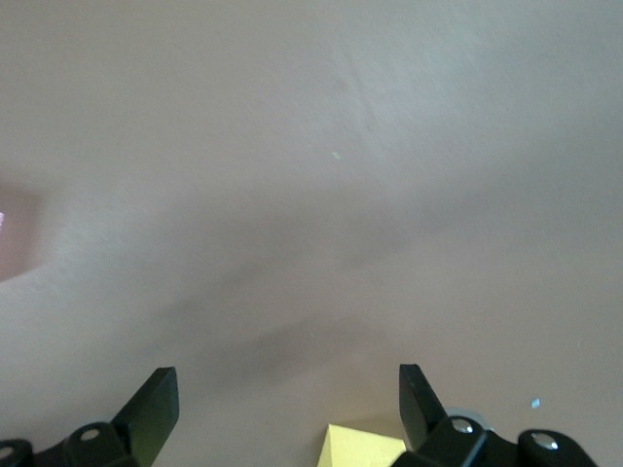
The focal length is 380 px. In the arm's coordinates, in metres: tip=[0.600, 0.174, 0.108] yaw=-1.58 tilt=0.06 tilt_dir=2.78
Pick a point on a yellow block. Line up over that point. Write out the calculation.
Yellow block: pixel (347, 448)
Going straight down, the gripper lands at: (300, 292)
Error right in the picture ≈ 0.033 m
Error up in the picture ≈ -0.114 m
Picture right, in the arm's axes = (cos(yaw), sin(yaw)) = (cos(-1.58), sin(-1.58)) = (-0.009, -1.000)
Picture up, in the arm's axes = (-sin(yaw), cos(yaw)) = (1.000, -0.009)
Move = error right × picture right + error up × picture up = 0.033 × (-0.009, -1.000) + (-0.114) × (1.000, -0.009) = (-0.114, -0.032) m
Target = tip + move = (0.600, 0.174) + (-0.114, -0.032) = (0.486, 0.142) m
Length of the move = √((-0.114)² + (-0.032)²) = 0.118 m
Lined up to begin with (within 0.02 m)? 0.118 ≥ 0.02, so no
